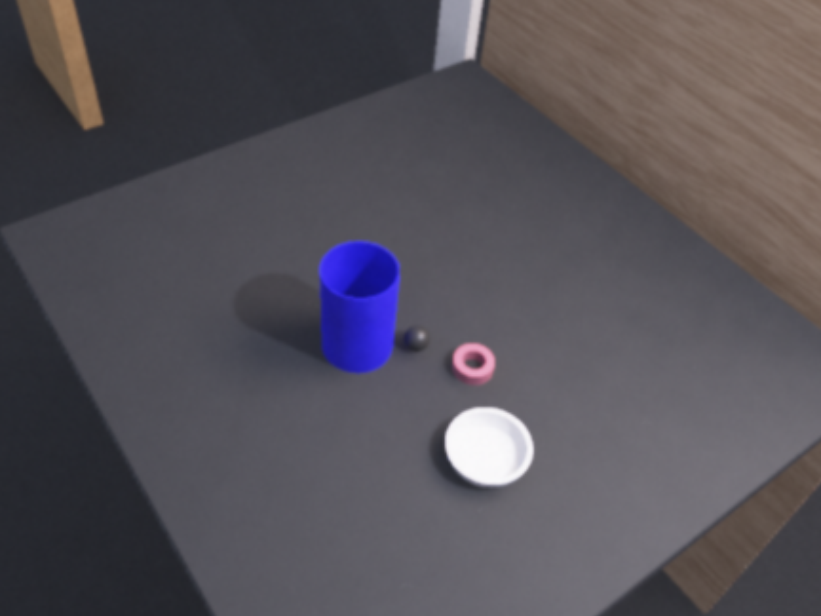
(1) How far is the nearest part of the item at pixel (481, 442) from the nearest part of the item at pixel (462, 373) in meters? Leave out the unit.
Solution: 0.06
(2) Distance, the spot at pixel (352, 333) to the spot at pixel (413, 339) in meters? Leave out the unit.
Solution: 0.10
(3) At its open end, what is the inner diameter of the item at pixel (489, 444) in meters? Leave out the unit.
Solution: 0.09
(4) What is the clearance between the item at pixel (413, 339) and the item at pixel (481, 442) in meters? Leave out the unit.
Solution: 0.12
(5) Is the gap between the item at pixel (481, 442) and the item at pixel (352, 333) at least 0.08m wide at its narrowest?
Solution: Yes
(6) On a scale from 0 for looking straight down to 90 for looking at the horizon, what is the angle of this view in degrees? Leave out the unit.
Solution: 41
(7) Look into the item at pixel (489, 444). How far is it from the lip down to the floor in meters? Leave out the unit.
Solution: 0.02
